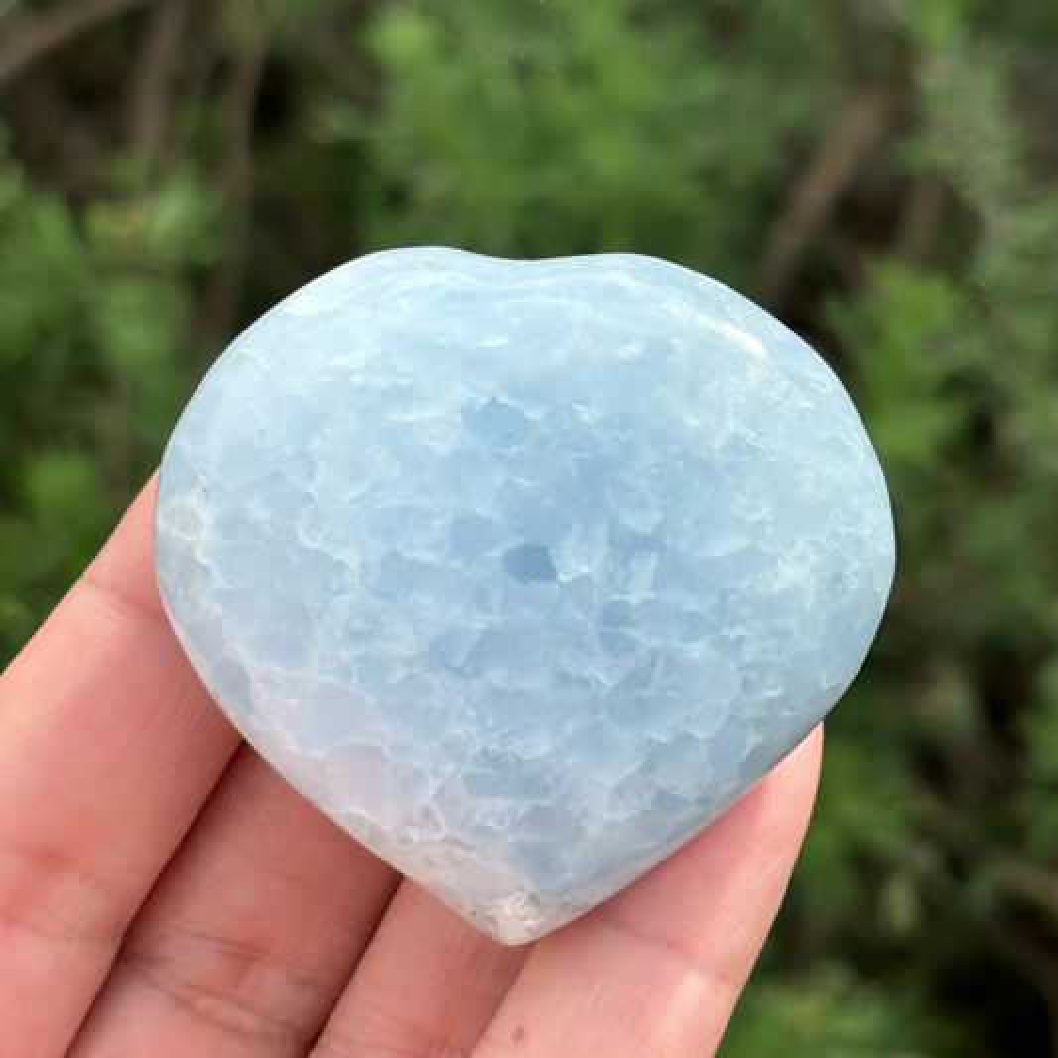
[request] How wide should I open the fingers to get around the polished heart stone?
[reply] around 0.062 m
